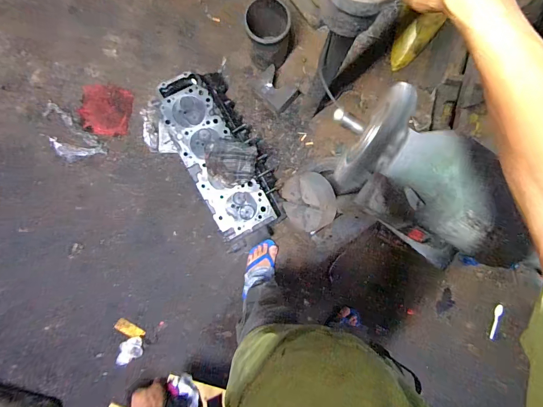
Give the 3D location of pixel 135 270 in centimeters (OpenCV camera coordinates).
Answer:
(-54.7, 27.2, 138.8)

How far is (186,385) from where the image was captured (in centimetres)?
71.5

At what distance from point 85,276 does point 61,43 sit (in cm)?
93.1

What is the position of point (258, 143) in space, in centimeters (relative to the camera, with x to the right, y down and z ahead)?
(-5.0, -24.5, 136.3)

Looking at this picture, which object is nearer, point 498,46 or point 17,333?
point 498,46

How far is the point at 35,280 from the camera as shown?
4.465ft

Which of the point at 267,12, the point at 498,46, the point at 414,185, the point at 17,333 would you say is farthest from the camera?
the point at 17,333

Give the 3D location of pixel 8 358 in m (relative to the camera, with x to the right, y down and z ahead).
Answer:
(-0.967, 0.573, 1.287)

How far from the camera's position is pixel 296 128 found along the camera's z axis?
136.1 centimetres

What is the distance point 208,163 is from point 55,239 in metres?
0.72

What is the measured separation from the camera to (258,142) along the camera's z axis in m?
1.36

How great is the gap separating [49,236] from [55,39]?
779 millimetres

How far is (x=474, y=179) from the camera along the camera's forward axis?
390mm

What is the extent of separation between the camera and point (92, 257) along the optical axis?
4.539ft

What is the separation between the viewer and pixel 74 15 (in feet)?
4.50

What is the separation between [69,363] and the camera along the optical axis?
1.32 meters

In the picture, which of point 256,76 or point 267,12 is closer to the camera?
point 267,12

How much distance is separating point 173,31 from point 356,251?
1197 millimetres

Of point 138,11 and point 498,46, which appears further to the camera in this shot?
point 138,11

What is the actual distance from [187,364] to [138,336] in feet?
0.73

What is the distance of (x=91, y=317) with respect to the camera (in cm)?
136.7

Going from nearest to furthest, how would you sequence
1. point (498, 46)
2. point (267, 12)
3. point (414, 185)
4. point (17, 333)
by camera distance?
point (498, 46) < point (414, 185) < point (267, 12) < point (17, 333)

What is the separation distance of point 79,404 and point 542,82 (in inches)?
62.89
